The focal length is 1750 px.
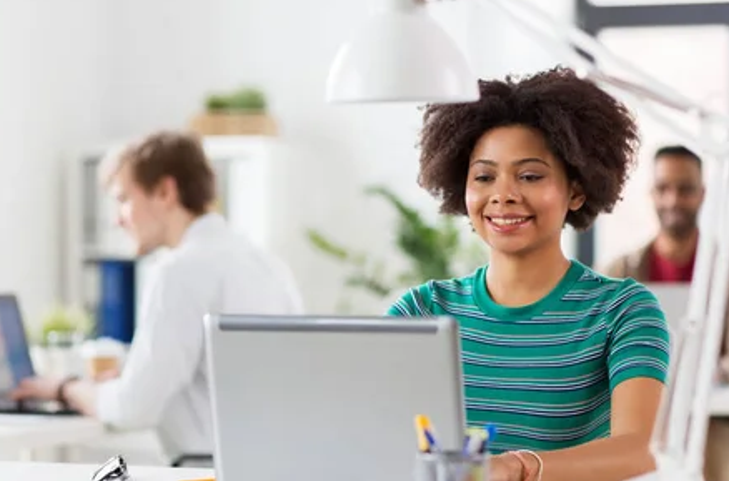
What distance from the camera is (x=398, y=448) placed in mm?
2262

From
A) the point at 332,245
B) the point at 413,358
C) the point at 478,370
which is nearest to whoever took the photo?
the point at 413,358

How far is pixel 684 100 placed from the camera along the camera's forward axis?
2041mm

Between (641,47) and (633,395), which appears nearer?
(633,395)

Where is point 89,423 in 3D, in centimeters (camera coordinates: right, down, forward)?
(-70, 46, 442)

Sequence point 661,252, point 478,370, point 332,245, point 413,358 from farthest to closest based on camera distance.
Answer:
point 332,245 > point 661,252 > point 478,370 > point 413,358

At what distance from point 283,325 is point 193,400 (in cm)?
200

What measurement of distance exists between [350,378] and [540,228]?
611 mm

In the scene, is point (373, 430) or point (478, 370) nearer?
point (373, 430)

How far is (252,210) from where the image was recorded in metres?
7.21

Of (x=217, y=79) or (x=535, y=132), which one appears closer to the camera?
(x=535, y=132)

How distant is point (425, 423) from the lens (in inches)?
86.3

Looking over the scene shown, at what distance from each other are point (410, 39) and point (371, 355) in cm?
42

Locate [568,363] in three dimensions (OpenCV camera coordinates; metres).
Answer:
(0.32, 0.19, 2.72)

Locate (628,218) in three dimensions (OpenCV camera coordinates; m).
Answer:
(1.14, -0.09, 7.59)

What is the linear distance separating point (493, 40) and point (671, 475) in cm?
544

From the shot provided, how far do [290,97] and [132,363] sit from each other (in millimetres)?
3495

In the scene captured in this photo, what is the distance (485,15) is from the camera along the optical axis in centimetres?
739

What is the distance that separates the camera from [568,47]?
2.02m

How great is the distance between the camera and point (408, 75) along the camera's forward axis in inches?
90.2

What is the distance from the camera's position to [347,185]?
7.46 meters

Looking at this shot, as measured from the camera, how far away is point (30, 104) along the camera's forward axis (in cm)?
720

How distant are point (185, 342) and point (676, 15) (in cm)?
395
